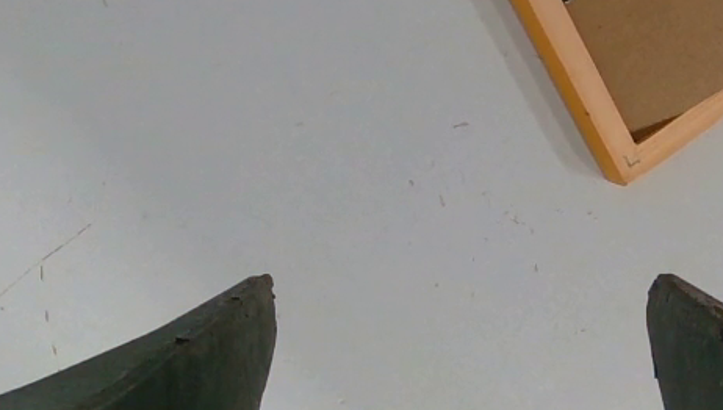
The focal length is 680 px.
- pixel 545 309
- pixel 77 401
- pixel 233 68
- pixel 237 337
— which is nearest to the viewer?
pixel 77 401

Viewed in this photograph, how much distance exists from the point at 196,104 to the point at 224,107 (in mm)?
12

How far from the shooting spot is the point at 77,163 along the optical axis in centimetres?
30.1

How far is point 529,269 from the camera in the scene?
1.114 feet

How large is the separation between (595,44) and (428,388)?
0.191 metres

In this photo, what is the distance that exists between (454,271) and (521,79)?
0.330ft

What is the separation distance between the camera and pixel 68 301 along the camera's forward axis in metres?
0.311

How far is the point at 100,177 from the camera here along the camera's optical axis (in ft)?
0.996

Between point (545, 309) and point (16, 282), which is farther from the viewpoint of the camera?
point (545, 309)

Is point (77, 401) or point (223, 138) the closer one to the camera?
point (77, 401)

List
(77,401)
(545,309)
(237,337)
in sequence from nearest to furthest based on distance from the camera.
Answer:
(77,401), (237,337), (545,309)

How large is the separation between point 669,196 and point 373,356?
17.8 cm

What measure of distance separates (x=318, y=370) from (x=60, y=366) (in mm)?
111

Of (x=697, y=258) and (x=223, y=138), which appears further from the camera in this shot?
(x=697, y=258)

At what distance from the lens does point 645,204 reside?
343 millimetres

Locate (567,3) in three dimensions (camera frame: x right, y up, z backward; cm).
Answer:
(9.7, 9.4, -30.5)

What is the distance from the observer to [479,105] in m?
0.321

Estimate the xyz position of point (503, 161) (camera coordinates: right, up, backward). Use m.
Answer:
(0.071, 0.021, -0.327)

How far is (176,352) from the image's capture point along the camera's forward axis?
10.4 centimetres

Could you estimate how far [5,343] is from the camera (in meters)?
0.310

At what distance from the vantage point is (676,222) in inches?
13.70

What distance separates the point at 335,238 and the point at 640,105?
0.163 metres

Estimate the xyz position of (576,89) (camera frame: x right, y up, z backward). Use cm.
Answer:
(10.3, 5.5, -31.0)
